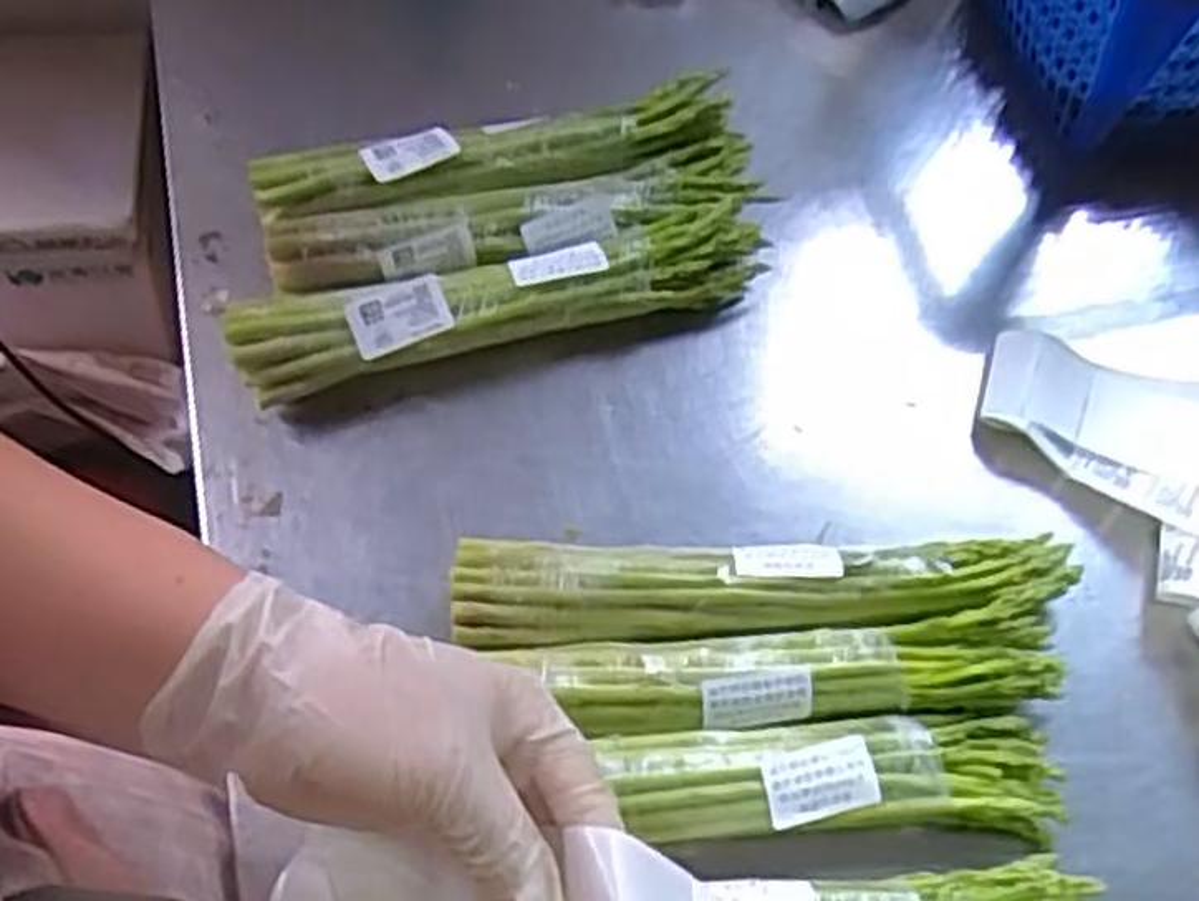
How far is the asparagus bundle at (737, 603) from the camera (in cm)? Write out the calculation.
Edge pixels: (451, 591), (1071, 587)
True size ≈ 29.3 cm
Size in the image = √((1071 - 451)² + (591 - 587)²) = 620 px
Focal length ≈ 1210 px
Distance from the camera = focal length × true size / size in the image = 1210 × 29.3 / 620 = 57.2 cm
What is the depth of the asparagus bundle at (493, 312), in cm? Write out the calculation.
Edge pixels: (231, 361), (766, 240)
True size ≈ 29.1 cm
Size in the image = √((766 - 231)² + (361 - 240)²) = 549 px
Distance from the camera = focal length × true size / size in the image = 1210 × 29.1 / 549 = 64.1 cm
